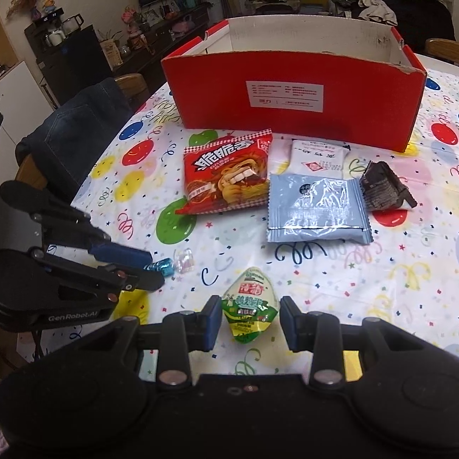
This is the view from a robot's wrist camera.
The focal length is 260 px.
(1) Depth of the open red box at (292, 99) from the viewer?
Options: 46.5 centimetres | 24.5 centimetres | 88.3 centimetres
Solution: 24.5 centimetres
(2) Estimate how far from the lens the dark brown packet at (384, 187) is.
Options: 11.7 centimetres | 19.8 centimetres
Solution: 19.8 centimetres
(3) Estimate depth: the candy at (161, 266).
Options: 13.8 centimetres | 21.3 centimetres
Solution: 21.3 centimetres
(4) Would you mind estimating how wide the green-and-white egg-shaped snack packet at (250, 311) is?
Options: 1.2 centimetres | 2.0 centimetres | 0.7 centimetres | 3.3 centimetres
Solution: 3.3 centimetres
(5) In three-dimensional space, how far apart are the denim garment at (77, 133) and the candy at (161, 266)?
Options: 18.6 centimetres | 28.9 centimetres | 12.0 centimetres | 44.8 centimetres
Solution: 44.8 centimetres
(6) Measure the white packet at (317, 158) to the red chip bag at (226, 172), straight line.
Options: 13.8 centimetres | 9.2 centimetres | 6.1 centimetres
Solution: 9.2 centimetres
